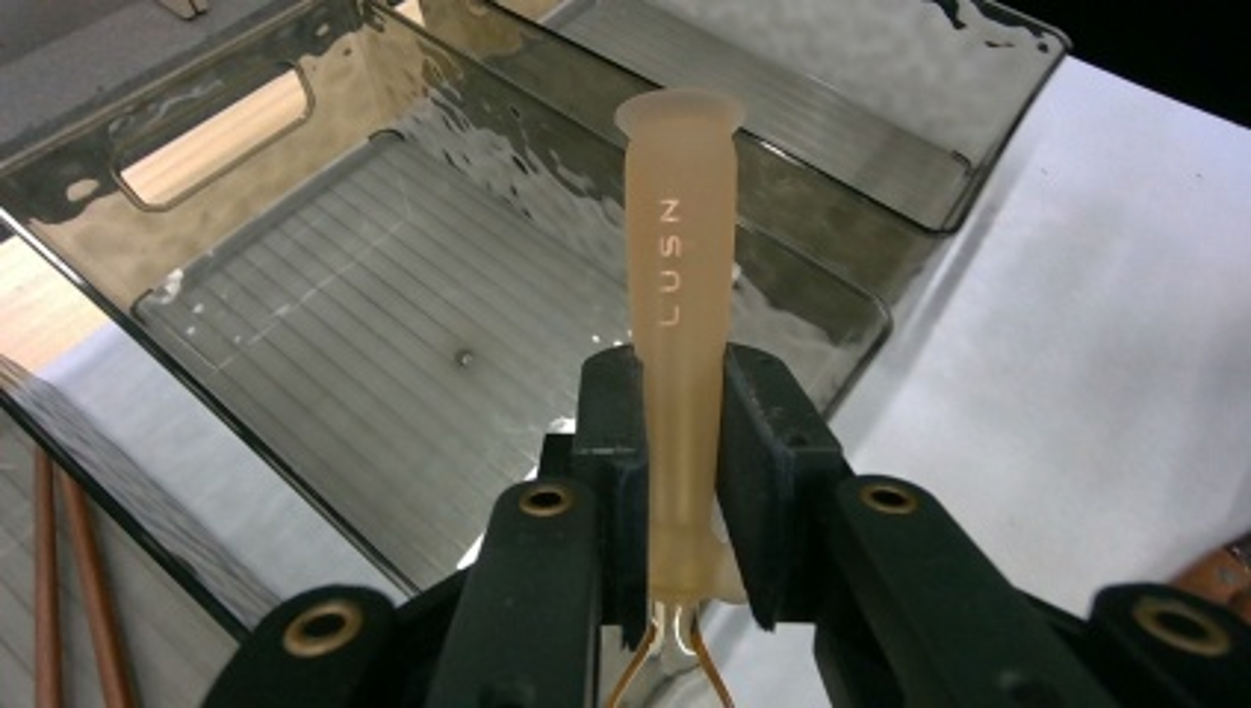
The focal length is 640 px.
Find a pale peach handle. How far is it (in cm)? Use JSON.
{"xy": [680, 122], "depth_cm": 8.1}
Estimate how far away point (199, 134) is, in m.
0.256
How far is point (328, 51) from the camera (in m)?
0.281
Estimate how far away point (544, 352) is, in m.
0.274
